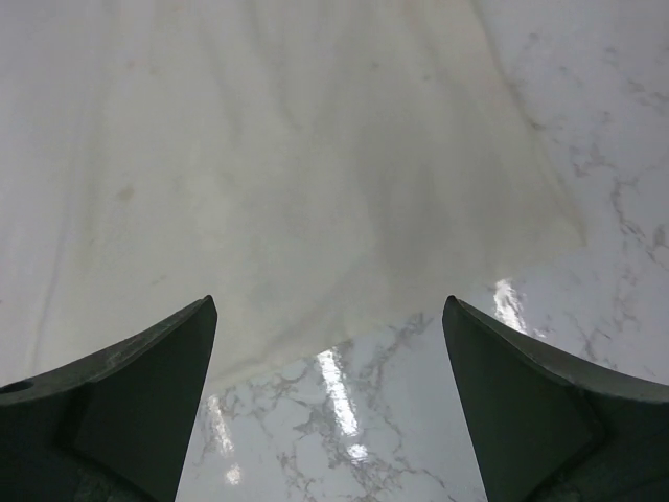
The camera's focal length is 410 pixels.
- Work out how far the surface at (42,452) is from the camera's viewpoint.
A: 6 centimetres
B: 3 centimetres
- A: 6 centimetres
- Work out how far the surface at (422,455) is from the camera's viewpoint.
A: 46 centimetres
B: 15 centimetres
C: 81 centimetres
D: 26 centimetres
- D: 26 centimetres
- Work out how far the surface at (577,128) is from the camera's viewpoint.
A: 22 centimetres
B: 12 centimetres
- A: 22 centimetres
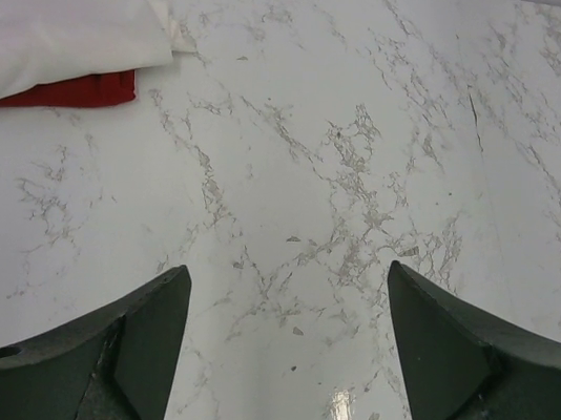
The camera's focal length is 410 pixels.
- Work out how far the surface at (116,201) is from the camera's viewpoint.
A: 41 centimetres
B: 23 centimetres
- A: 41 centimetres
- Work out how far the surface at (458,171) is from the camera's viewpoint.
A: 48 centimetres
B: 98 centimetres
C: 199 centimetres
D: 405 centimetres
- A: 48 centimetres
- Work out how far the surface at (168,306) is from the camera's viewpoint.
A: 8 centimetres
B: 13 centimetres
C: 6 centimetres
D: 4 centimetres
- B: 13 centimetres
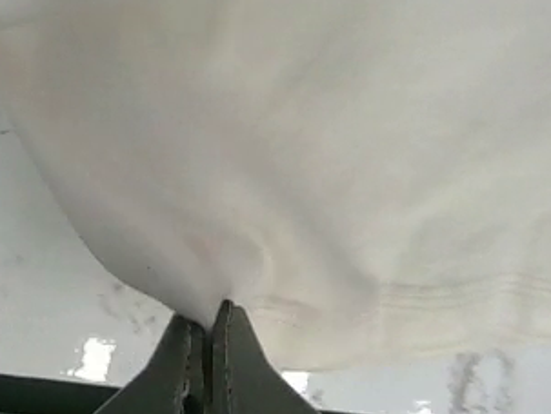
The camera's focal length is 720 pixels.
- Work out how far the surface at (100,218) is from the camera's viewpoint.
A: 16 centimetres
B: 30 centimetres
- A: 16 centimetres
- Work out how far the surface at (400,258) is from the camera's viewpoint.
A: 5 centimetres
B: 3 centimetres
C: 10 centimetres
D: 20 centimetres
- D: 20 centimetres
- Work out how far the surface at (500,102) is from the camera's viewpoint.
A: 31 centimetres
B: 18 centimetres
- B: 18 centimetres
